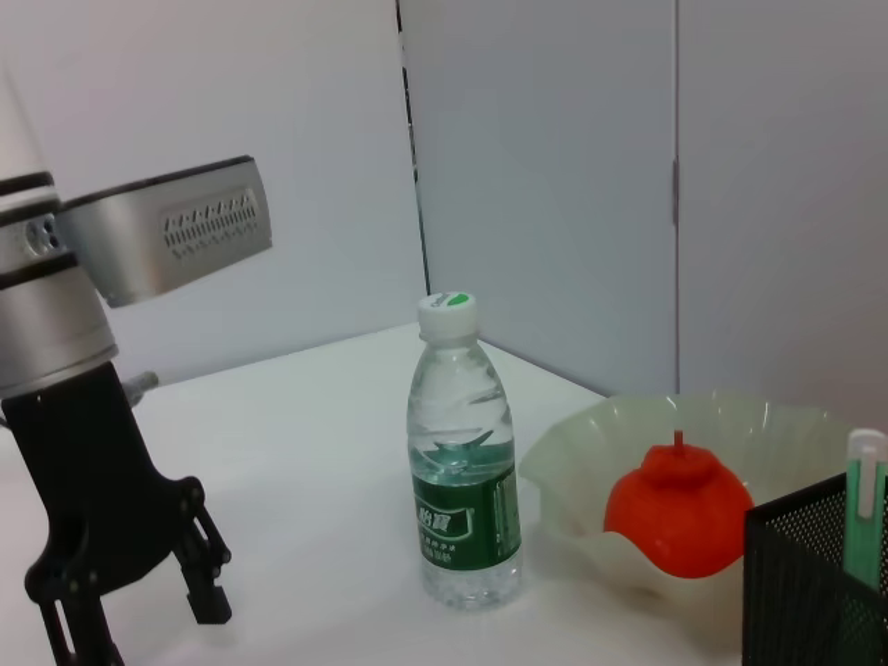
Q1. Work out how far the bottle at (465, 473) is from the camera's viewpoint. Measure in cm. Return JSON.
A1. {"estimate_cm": 45.2}

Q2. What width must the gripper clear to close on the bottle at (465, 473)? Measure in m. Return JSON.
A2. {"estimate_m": 0.058}

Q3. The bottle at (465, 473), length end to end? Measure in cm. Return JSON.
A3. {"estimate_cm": 18.2}

